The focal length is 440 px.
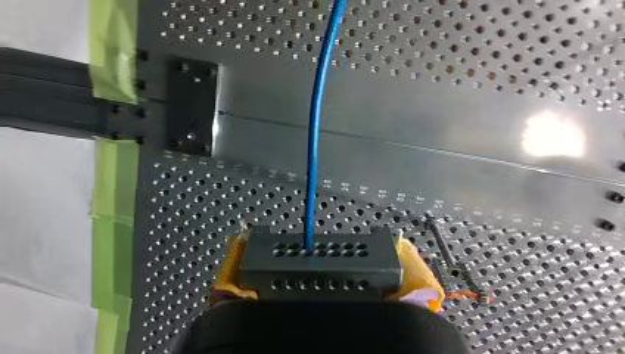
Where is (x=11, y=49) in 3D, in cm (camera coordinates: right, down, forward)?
(-33.5, -15.5, 48.9)

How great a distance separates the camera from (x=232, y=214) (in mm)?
499

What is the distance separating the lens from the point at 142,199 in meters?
0.51

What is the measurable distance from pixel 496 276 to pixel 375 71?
253mm

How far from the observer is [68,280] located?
0.55m

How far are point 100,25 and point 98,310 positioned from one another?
33.4cm

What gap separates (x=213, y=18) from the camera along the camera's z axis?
451 millimetres

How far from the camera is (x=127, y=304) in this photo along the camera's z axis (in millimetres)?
543

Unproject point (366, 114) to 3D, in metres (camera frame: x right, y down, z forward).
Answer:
(0.053, -0.077, 0.455)

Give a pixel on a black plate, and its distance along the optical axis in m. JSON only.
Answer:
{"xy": [193, 106], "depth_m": 0.471}

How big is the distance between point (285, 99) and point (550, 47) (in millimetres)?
259

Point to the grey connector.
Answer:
(320, 260)

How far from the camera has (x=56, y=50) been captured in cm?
47.2

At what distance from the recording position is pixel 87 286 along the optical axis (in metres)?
0.55

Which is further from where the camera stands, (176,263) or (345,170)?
(176,263)

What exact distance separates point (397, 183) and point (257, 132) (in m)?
0.16

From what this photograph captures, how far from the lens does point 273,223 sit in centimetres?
49.6

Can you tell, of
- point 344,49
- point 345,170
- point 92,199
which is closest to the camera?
point 344,49

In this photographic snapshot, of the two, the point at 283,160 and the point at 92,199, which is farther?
the point at 92,199
